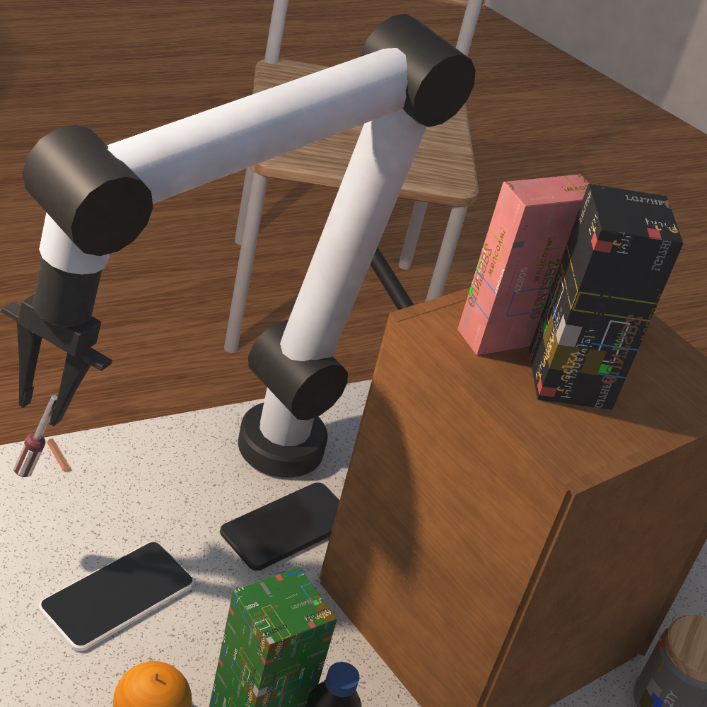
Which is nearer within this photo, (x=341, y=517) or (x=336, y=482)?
(x=341, y=517)

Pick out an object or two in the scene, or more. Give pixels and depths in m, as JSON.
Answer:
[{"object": "box", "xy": [603, 295], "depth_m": 1.142}, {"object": "screwdriver", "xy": [33, 445], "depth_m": 1.357}]

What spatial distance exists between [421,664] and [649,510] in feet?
0.99

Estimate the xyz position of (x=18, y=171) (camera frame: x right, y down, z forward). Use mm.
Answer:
(-771, -419, 3085)

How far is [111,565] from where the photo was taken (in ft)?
4.80

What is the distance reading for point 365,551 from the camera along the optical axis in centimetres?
141.5

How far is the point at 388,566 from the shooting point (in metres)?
1.39

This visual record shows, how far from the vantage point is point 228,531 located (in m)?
1.53

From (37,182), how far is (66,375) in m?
0.20

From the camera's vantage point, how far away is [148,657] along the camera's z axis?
1.39 meters

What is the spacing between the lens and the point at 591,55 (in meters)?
4.06

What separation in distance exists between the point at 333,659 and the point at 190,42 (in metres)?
2.61

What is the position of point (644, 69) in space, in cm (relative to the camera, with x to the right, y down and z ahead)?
(85.7, -83.6, 395.2)

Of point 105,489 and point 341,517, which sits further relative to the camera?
point 105,489

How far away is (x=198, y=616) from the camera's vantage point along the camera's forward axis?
1.44 meters

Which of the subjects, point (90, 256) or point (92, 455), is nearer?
point (90, 256)

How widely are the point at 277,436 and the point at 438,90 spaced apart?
18.95 inches

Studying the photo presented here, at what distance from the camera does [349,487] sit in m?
1.41
